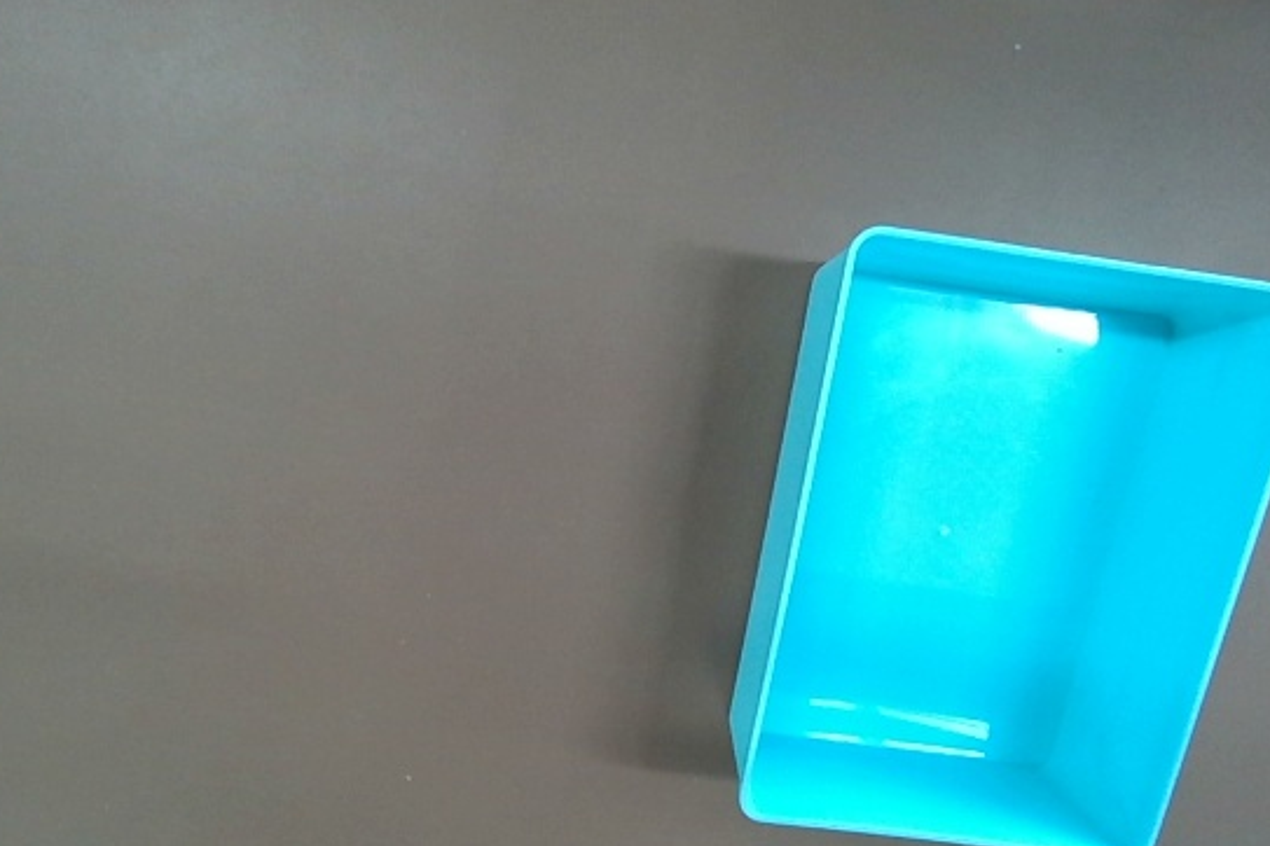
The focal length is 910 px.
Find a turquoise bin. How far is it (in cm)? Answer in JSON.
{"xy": [1034, 445], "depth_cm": 55.0}
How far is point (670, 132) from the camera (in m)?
0.51
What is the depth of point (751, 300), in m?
0.54
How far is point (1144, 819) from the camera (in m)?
0.49
